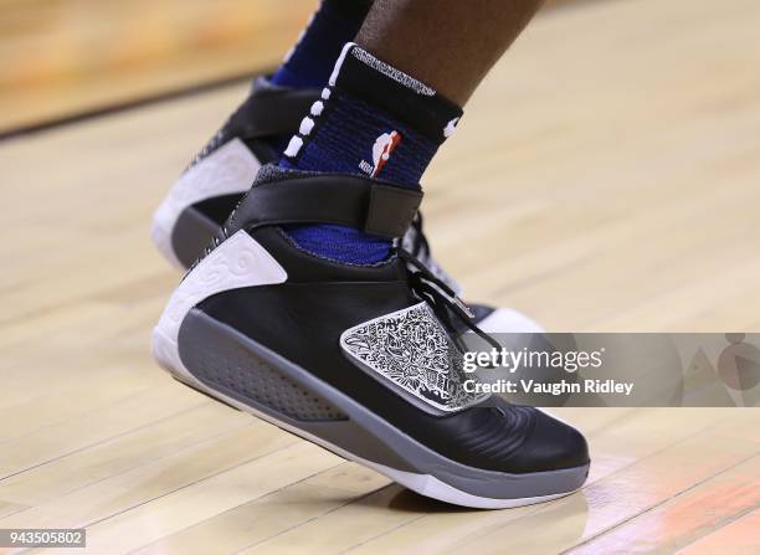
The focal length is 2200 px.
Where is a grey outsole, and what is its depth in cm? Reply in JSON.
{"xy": [338, 414], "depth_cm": 152.0}
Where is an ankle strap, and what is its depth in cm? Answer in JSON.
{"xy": [328, 204], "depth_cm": 151.7}
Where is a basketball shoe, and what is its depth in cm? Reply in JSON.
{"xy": [354, 351], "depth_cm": 151.7}
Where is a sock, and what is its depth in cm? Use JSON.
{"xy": [366, 143], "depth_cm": 151.5}
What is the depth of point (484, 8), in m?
1.490
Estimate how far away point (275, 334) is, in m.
1.527
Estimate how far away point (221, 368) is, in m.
1.529
